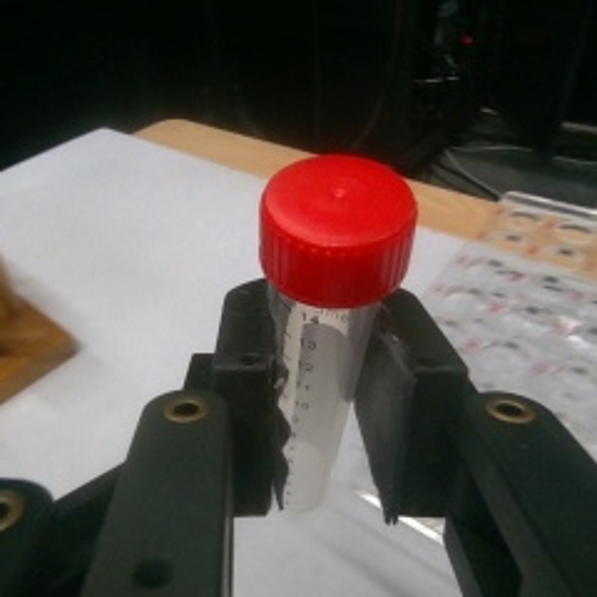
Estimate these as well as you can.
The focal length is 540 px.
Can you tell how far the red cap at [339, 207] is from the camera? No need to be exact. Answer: 2 inches
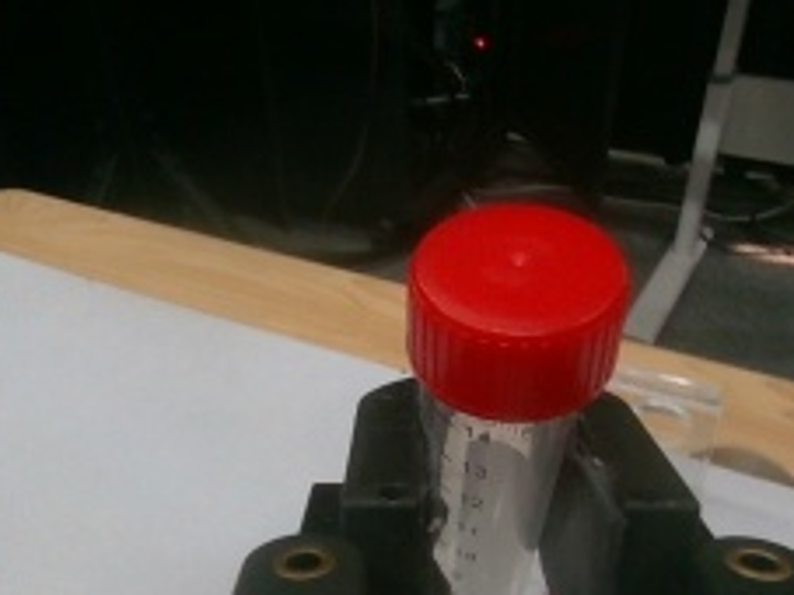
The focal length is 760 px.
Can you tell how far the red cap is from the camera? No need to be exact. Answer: 2 inches
